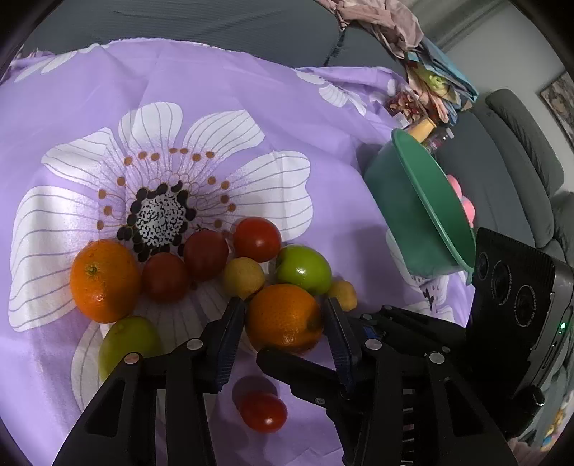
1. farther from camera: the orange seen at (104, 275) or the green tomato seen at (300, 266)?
The green tomato.
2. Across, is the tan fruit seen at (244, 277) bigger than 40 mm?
No.
